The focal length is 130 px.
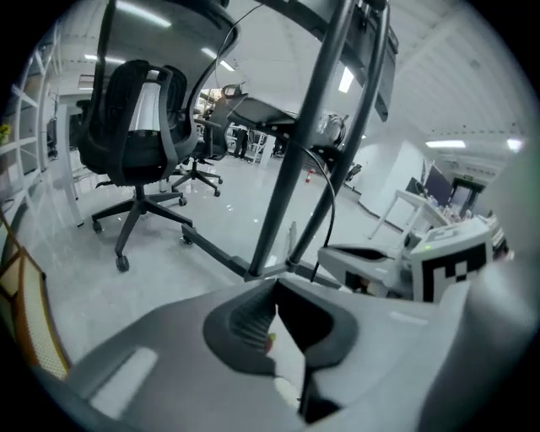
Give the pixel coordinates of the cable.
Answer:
(333, 207)

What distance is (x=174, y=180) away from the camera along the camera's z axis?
110.0cm

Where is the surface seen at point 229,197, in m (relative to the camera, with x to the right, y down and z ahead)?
(-0.425, -0.176, 1.186)

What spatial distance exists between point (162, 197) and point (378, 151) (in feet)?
16.522

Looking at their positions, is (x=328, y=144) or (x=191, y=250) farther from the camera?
(x=191, y=250)

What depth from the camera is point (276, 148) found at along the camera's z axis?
4455mm

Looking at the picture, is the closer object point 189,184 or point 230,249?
point 230,249

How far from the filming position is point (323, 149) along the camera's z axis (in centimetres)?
39.1

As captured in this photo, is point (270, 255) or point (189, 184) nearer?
point (270, 255)

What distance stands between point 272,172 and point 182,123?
2.747 metres

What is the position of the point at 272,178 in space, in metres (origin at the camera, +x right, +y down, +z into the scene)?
(-0.021, -0.745, 2.457)

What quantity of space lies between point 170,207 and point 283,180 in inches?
35.36

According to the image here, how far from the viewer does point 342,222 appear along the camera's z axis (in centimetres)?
162.4

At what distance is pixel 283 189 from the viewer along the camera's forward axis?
291mm

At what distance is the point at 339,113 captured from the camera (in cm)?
289.8

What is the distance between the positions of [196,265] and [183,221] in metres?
0.251

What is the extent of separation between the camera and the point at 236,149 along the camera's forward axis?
337.4 centimetres

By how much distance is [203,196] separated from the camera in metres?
1.058
